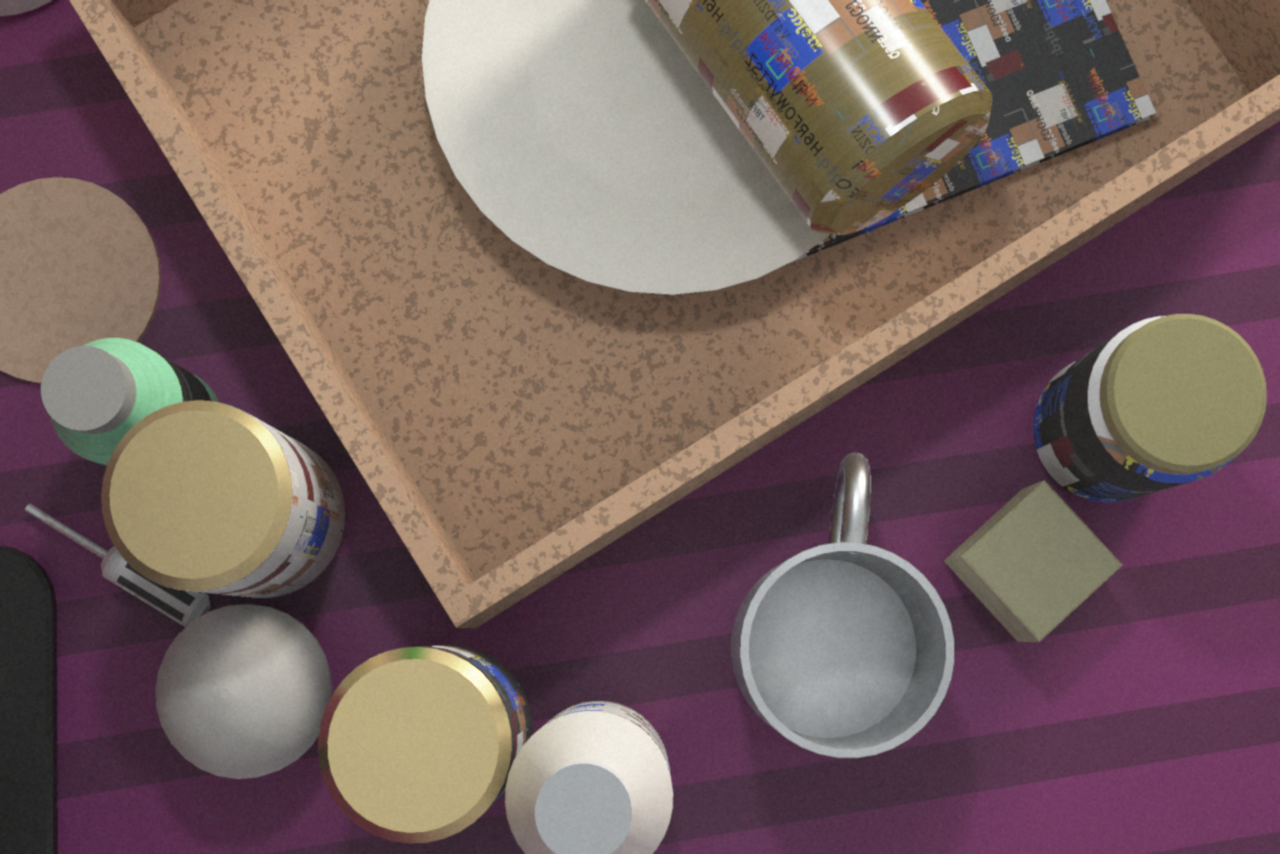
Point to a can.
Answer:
(221, 503)

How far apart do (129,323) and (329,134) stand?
0.113 meters

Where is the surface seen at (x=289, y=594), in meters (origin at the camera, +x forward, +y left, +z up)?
(0.758, 0.142, -0.068)

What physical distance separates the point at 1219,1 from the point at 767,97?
20.8 cm

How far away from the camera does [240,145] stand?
777 mm

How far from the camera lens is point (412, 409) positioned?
0.764 metres

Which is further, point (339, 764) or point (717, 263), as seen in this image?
point (717, 263)

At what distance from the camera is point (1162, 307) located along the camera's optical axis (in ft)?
2.527

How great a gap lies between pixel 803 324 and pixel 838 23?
14.2 cm

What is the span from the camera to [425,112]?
0.778 m

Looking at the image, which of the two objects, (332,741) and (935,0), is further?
(935,0)

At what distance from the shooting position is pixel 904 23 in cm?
67.5

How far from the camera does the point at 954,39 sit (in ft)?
2.526

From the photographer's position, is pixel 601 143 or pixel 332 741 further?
pixel 601 143

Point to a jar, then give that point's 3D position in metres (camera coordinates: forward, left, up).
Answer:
(1150, 409), at (0.643, -0.176, 0.006)

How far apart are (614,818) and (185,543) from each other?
180 mm

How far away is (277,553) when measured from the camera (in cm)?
65.2

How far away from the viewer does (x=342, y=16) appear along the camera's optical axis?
2.567 feet

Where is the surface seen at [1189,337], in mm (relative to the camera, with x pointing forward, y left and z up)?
(646, -190, 31)
